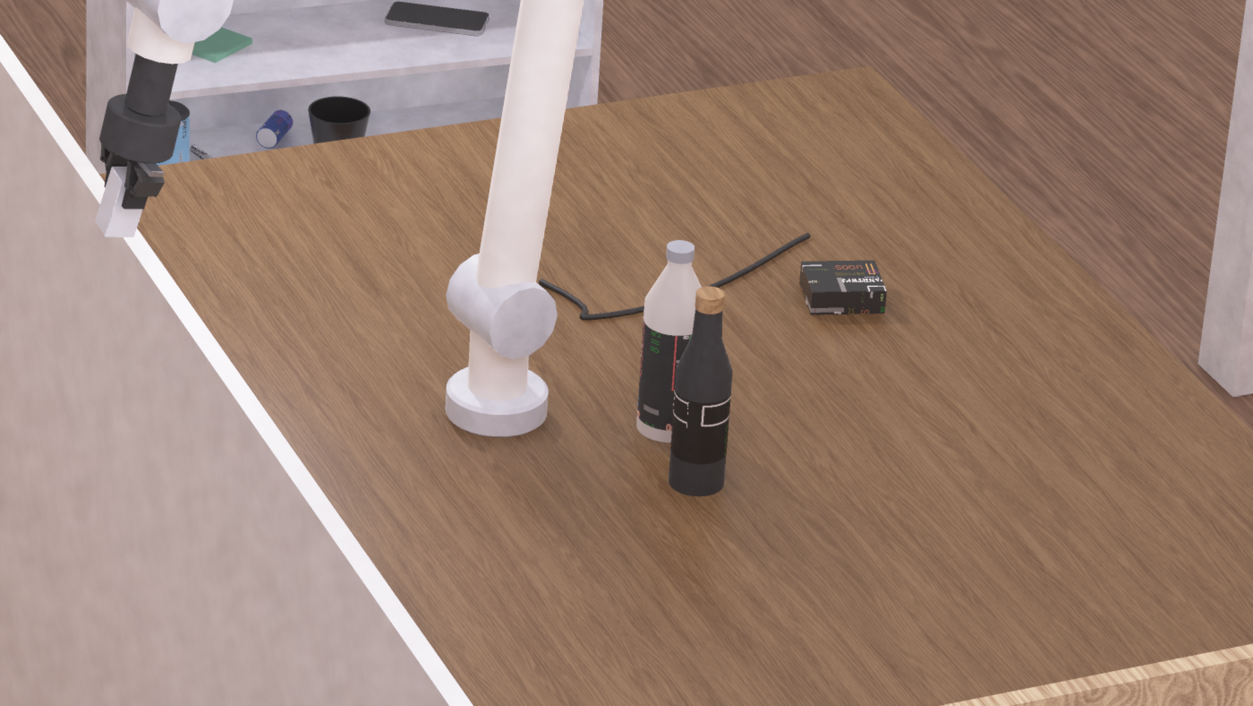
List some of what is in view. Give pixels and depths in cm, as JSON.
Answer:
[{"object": "box", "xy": [113, 209], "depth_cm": 471.0}]

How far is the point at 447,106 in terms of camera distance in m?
6.789

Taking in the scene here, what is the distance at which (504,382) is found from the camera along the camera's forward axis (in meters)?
5.078

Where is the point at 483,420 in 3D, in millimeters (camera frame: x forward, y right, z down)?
(5075, -155, 73)

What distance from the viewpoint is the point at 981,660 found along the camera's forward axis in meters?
4.752

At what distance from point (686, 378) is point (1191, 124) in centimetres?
292.6

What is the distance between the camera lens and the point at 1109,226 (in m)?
7.373

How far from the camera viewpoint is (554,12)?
16.042 feet

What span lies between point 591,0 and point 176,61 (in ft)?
6.467

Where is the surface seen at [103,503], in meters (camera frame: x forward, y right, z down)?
(5.139, -0.574, 0.165)

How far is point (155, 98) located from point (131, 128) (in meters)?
0.039

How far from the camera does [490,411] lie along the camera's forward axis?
16.637ft

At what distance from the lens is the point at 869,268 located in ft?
17.766

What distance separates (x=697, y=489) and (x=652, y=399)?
5.32 inches

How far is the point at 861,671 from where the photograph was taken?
4.722 metres

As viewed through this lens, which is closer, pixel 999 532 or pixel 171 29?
pixel 171 29

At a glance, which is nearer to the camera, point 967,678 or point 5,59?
point 967,678
